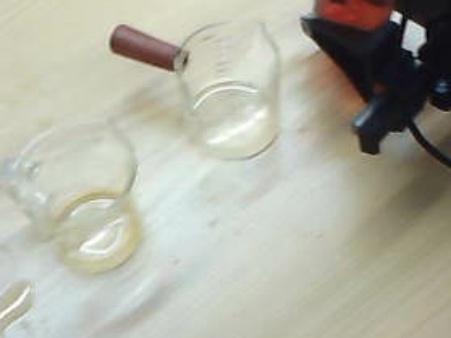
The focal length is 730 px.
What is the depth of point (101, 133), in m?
0.450
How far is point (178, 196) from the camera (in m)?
0.424
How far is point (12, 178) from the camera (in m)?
0.428
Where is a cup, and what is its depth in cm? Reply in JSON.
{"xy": [71, 177], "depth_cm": 43.0}
